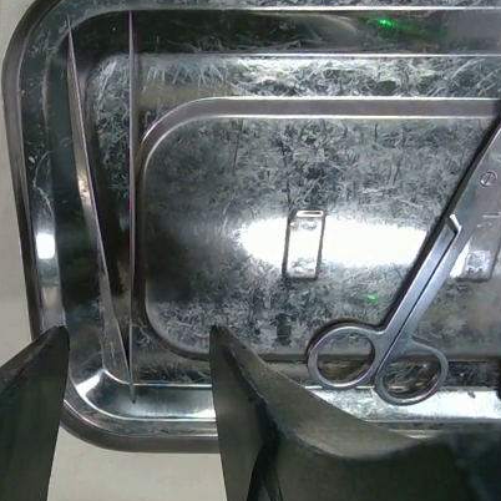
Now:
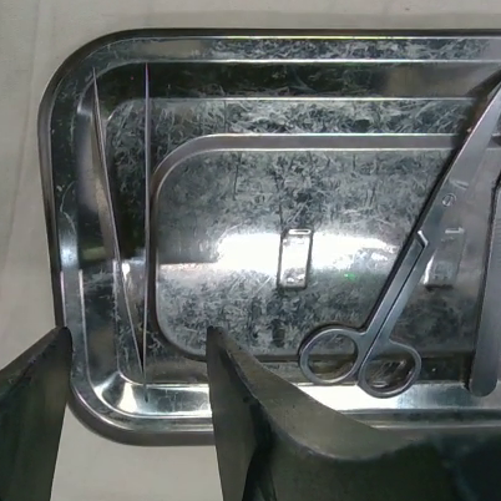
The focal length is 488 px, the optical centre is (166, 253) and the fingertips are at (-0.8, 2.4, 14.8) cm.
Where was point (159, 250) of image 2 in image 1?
[147, 233]
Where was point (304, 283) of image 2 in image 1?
[315, 273]
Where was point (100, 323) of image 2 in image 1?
[82, 314]
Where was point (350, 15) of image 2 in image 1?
out of view
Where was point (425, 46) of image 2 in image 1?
out of view
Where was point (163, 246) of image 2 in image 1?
[152, 228]
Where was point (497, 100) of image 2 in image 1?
out of view
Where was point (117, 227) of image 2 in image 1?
[98, 206]
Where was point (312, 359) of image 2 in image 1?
[322, 360]
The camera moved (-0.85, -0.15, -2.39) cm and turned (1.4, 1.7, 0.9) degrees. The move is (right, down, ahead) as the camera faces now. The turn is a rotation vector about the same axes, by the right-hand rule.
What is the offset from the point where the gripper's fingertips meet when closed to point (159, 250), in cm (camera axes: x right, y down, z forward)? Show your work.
Match in image 1: (147, 233)
Lens distortion: small
With the camera's turn undone = (147, 233) rotated by (-1.4, -1.7, -0.9) degrees = (132, 245)
Shift in x = 132 - 159 = -27 px
Pixels from centre = 132 - 166 = -34 px
Depth = (focal length · move right - pixels from centre · move ahead) / shift = (488 · (-0.85) - (-34) · (-2.39)) / (-27) = (-414.8 - 81.26) / (-27) = -496.06 / (-27) = 18.4 cm
Right of the camera = (x - centre x) · depth / focal length = (159 - 166) · 18.4 / 488 = -0.3 cm
Down from the camera = (y - centre y) · depth / focal length = (250 - 253) · 18.4 / 488 = -0.1 cm
From the fingertips = (right, down, depth) - fingertips = (-0.3, -0.1, 18.4) - (-0.8, 2.4, 14.8) = (0.5, -2.5, 3.6) cm
Between the fingers? no
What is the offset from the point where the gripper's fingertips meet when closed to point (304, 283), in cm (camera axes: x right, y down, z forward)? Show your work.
Match in image 1: (315, 273)
Lens distortion: small
With the camera's turn undone = (315, 273) rotated by (-1.4, -1.7, -0.9) degrees = (300, 283)
Shift in x = 300 - 304 = -4 px, too small to triangulate
Depth ≈ 19.1 cm
Right of the camera = (x - centre x) · depth / focal length = (304 - 166) · 19.1 / 488 = 5.4 cm
Down from the camera = (y - centre y) · depth / focal length = (283 - 253) · 19.1 / 488 = 1.2 cm
From the fingertips = (right, down, depth) - fingertips = (5.4, 1.2, 19.1) - (-0.8, 2.4, 14.8) = (6.2, -1.2, 4.3) cm
Between the fingers? no
